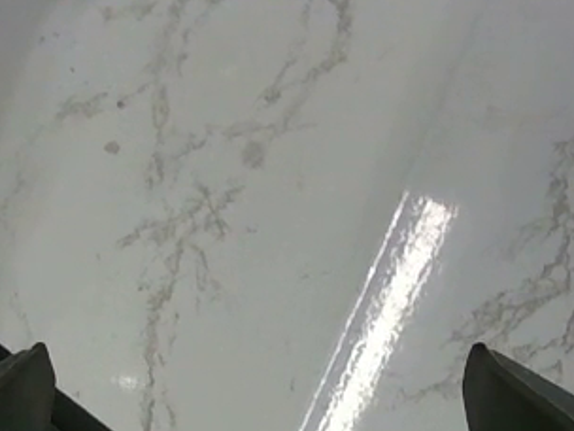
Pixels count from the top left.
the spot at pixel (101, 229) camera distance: 41 centimeters
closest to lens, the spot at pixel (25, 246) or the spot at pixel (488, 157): The spot at pixel (488, 157)
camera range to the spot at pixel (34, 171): 44 centimeters
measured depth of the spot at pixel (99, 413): 40 centimeters
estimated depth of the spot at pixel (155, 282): 39 centimeters
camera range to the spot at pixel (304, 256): 35 centimeters
